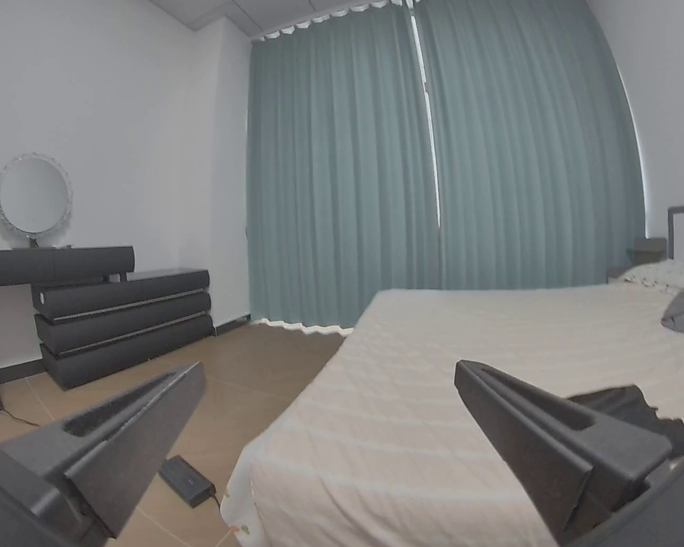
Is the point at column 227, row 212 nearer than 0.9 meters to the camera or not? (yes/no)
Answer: no
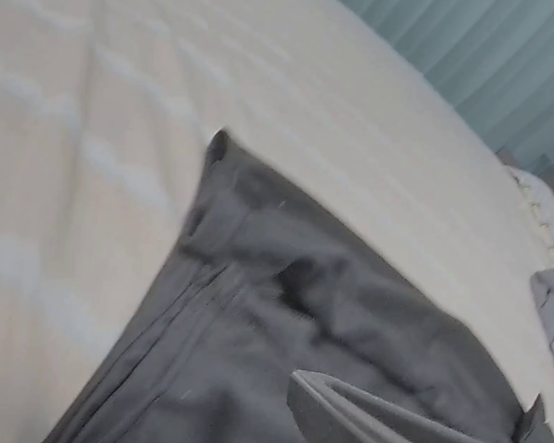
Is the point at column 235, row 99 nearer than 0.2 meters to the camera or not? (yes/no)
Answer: no
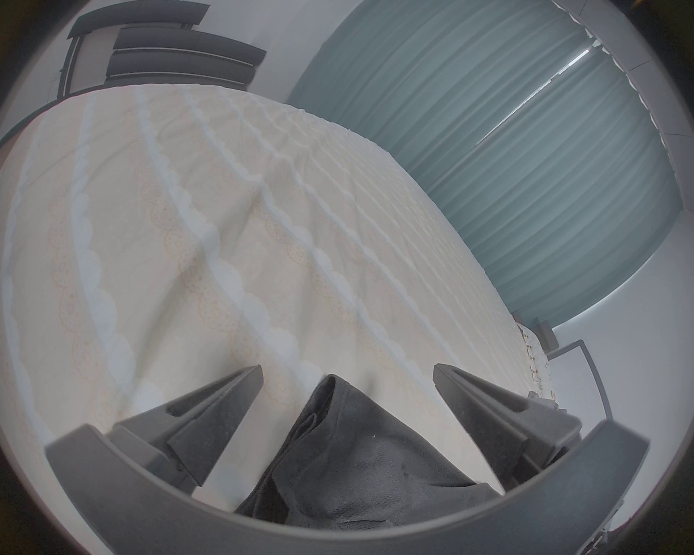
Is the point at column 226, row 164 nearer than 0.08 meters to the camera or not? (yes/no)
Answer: no
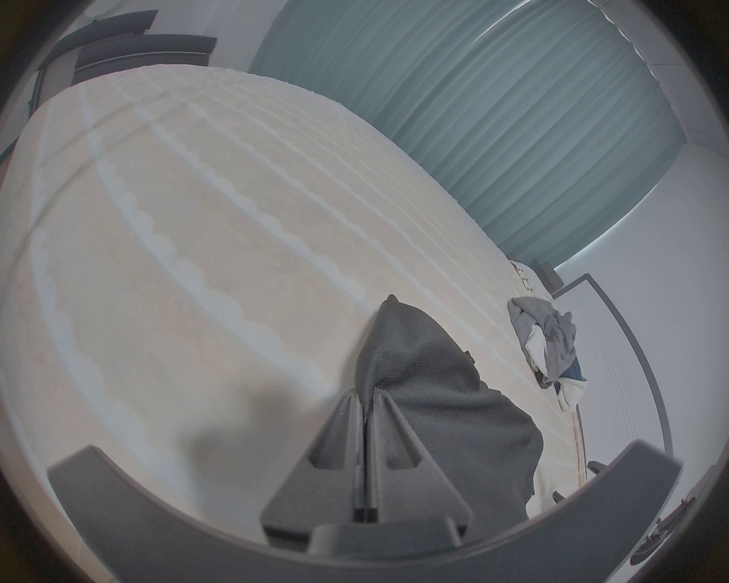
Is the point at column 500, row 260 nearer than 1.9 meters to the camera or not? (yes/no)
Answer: yes
